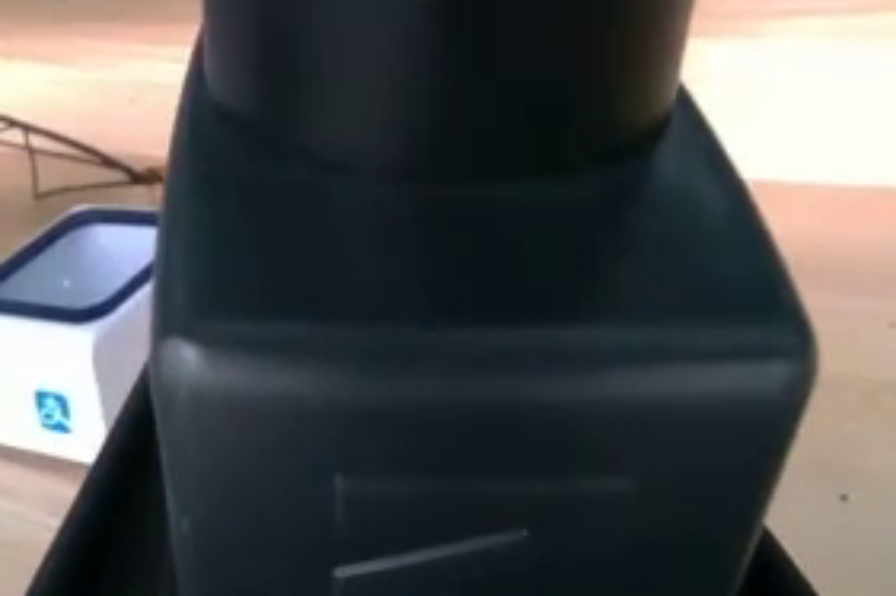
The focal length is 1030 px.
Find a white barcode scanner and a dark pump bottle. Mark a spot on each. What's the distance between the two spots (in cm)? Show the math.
White barcode scanner: at (39, 336), depth ~ 40.3 cm
Dark pump bottle: at (479, 288), depth ~ 5.6 cm
Difference in the image plane ~ 11.9 cm
Depth difference = 40.3 - 5.6 = 34.7 cm
Total distance = sqrt(difference in the image plane**2 + depth difference**2) = sqrt(11.9**2 + 34.7**2) = 36.7 cm
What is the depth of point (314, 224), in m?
0.06
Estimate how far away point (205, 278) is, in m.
0.06
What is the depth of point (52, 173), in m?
0.82
